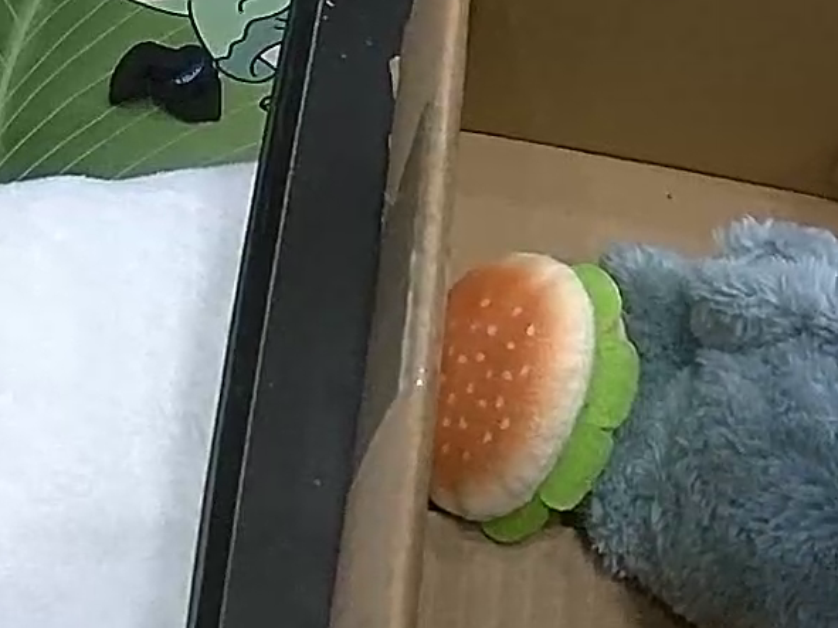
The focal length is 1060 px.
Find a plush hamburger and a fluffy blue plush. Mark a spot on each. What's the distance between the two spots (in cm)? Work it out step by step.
Plush hamburger: at (538, 363), depth ≈ 20.6 cm
Fluffy blue plush: at (750, 491), depth ≈ 18.5 cm
Difference in the image plane ≈ 4.4 cm
Depth difference = 20.6 - 18.5 = 2.1 cm
Distance = √(difference in the image plane² + depth difference²) = √(4.4² + 2.1²) = 4.9 cm
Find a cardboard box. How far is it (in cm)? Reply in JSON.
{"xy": [624, 57], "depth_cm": 25.1}
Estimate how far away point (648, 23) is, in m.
0.24
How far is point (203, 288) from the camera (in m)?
0.26
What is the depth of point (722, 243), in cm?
21.3
